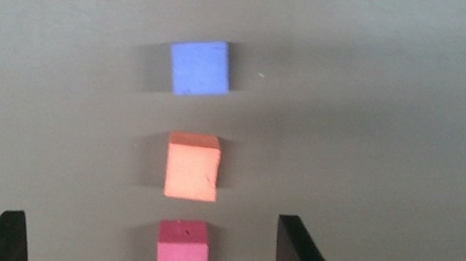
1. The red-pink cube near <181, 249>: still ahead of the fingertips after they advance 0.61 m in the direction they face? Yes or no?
no
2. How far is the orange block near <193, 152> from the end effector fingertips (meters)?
0.338 m
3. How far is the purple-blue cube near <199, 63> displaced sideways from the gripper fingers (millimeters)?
right by 32 mm
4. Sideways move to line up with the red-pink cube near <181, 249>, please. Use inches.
right by 0.5 in
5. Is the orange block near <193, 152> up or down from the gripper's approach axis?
down
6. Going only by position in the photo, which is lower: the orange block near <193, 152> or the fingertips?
the fingertips
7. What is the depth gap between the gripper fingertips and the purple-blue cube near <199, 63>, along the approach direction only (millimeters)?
321 mm
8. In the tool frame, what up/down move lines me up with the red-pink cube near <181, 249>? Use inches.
down by 6.8 in
